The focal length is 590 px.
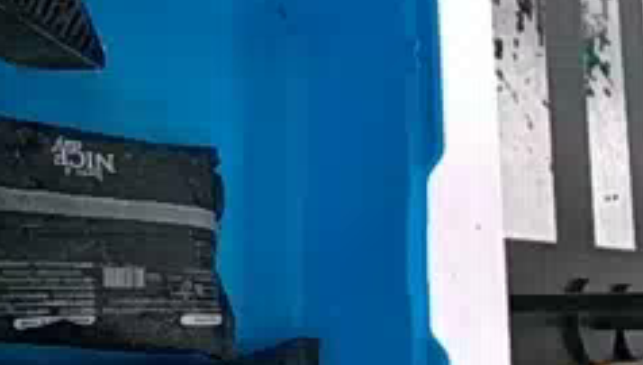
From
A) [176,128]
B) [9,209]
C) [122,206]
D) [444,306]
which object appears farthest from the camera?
[444,306]

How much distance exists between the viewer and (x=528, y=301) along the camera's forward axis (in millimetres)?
1469

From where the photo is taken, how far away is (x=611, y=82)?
2559 millimetres

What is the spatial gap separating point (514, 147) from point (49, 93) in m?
1.865

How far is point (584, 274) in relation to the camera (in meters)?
2.168

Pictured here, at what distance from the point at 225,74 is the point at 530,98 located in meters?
1.944

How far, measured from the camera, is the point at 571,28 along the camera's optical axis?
2342 millimetres

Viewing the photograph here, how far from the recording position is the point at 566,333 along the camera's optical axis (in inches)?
79.63

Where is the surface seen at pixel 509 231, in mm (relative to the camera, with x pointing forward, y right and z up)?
(1857, 594, -156)

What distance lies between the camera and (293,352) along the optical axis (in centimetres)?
25.3

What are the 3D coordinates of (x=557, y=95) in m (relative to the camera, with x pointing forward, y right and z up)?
(2.191, 0.869, 0.315)

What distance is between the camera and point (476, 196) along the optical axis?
1.376 feet

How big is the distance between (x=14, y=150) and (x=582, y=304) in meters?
1.435

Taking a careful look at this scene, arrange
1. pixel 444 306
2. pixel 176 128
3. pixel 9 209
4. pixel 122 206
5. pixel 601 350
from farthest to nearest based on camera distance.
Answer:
pixel 601 350
pixel 444 306
pixel 176 128
pixel 122 206
pixel 9 209

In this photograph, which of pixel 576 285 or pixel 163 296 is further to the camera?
pixel 576 285

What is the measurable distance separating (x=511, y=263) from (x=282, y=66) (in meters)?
1.693

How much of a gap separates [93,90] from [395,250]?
5.59 inches

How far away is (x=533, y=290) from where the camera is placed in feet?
6.262

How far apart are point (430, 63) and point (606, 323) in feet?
6.939

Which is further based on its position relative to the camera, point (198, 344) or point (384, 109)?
point (384, 109)

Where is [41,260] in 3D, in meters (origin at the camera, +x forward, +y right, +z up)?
(0.183, -0.089, -0.025)

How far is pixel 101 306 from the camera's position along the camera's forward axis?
19.4cm

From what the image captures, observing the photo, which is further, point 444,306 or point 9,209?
point 444,306
